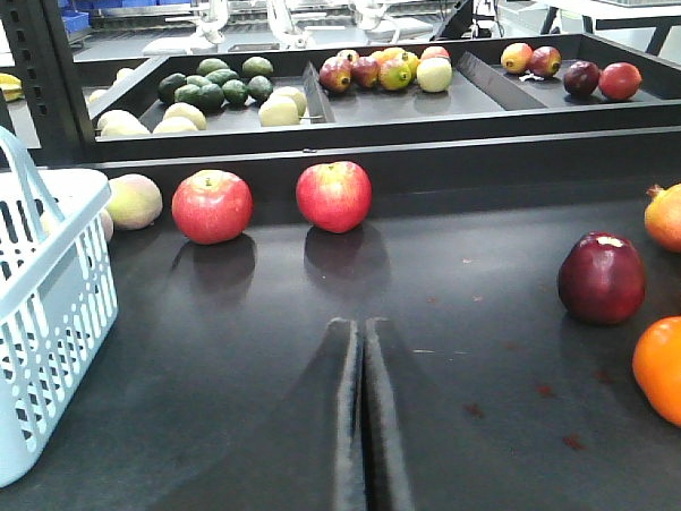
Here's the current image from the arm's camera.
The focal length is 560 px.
How far laterally do the gripper fingers have to travel to be aligned with the basket handle? A rough figure will do. left: 24 centimetres
What's the distance from my viewpoint to the basket handle? A rough figure will do. 41 centimetres
